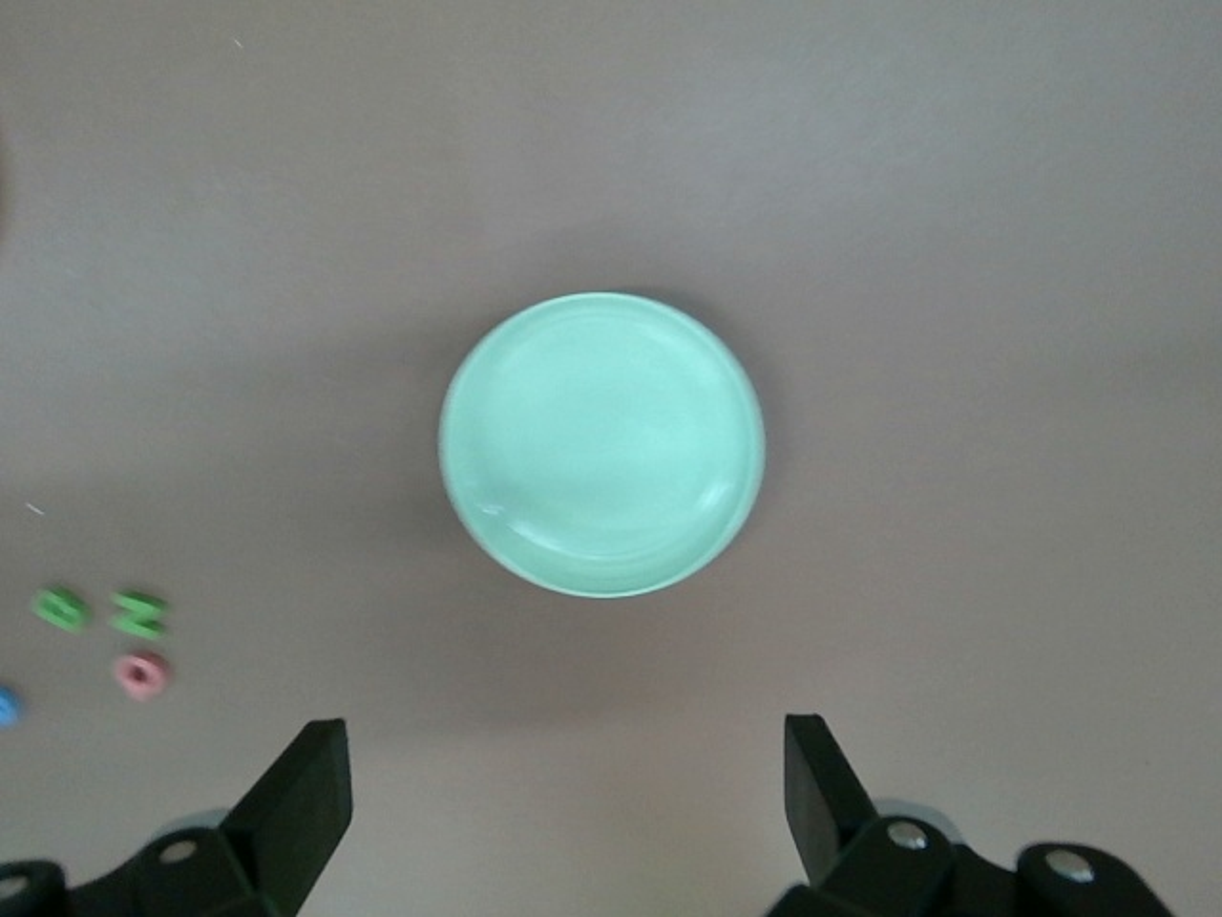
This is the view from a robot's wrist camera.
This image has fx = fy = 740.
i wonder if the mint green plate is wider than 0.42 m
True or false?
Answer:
False.
